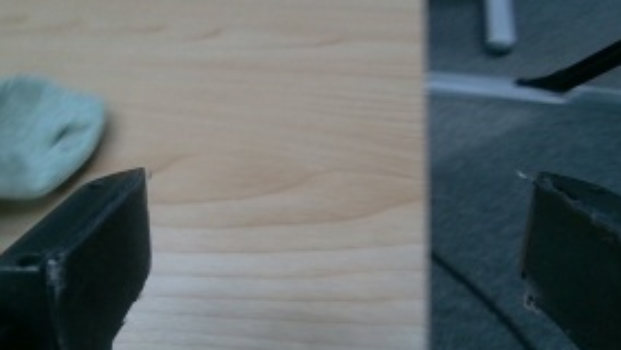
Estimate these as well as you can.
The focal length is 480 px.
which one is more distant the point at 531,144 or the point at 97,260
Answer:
point at 531,144
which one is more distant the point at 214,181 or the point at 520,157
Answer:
point at 520,157
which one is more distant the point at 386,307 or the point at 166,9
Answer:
point at 166,9
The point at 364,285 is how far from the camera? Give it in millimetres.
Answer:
148
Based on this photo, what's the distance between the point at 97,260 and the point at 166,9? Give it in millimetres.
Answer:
237
